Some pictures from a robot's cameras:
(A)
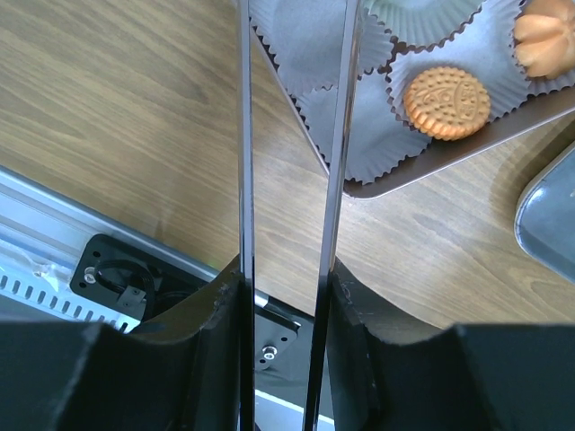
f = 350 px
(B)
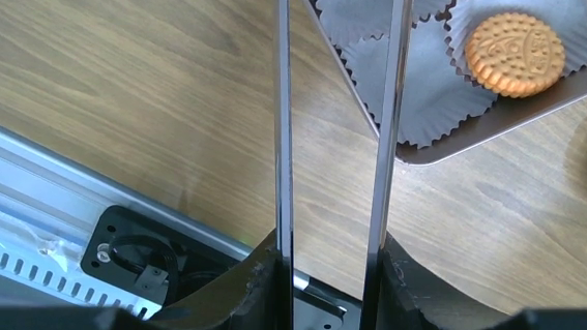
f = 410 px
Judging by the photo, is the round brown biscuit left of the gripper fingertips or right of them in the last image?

right

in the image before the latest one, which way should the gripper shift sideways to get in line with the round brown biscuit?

right

